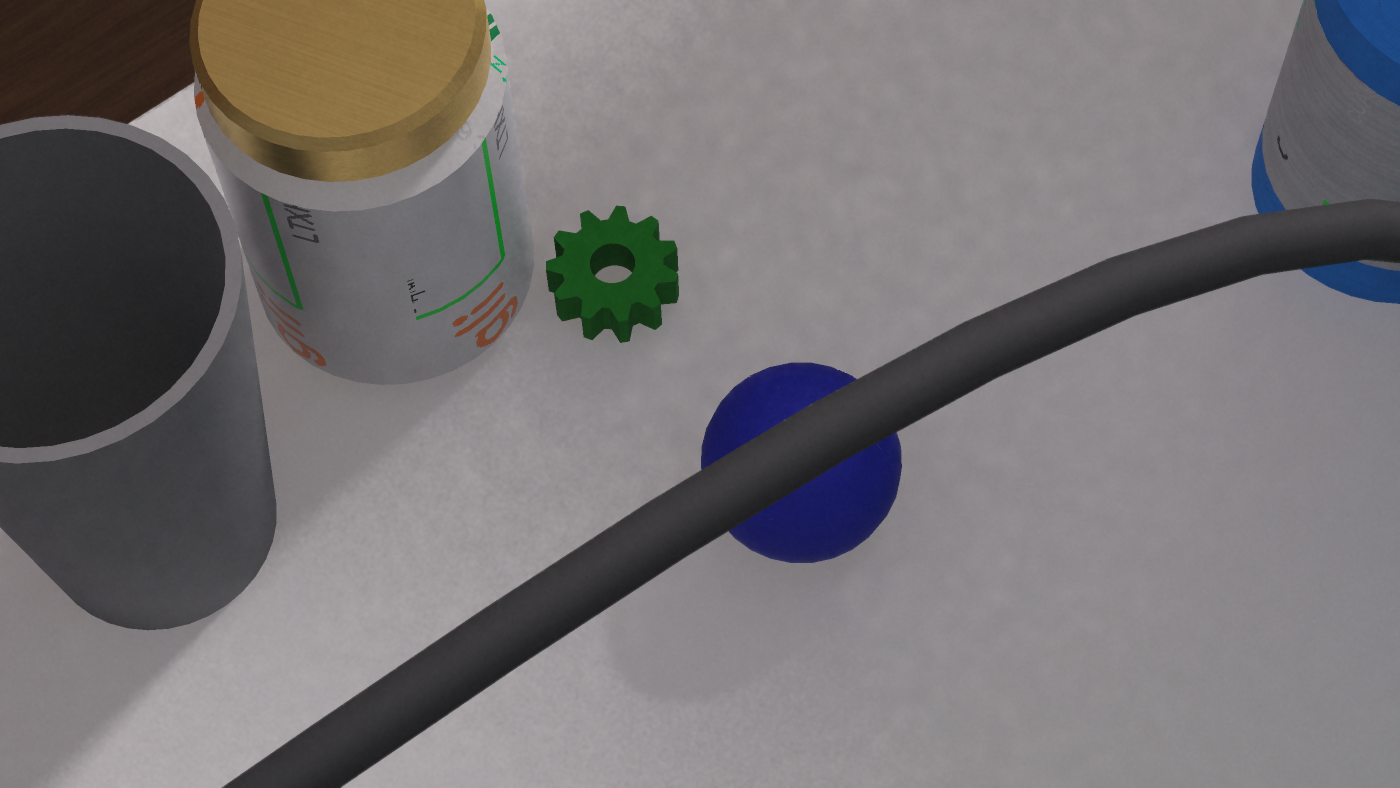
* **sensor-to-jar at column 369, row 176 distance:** 0.513 metres
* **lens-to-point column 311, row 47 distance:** 0.511 metres
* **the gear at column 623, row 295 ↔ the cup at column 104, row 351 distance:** 0.115 metres
